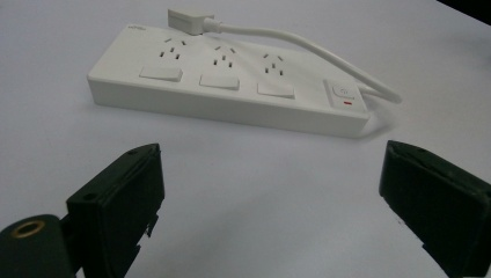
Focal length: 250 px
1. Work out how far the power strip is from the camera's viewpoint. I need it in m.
Depth: 0.188 m.
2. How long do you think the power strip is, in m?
My estimate is 0.209 m.
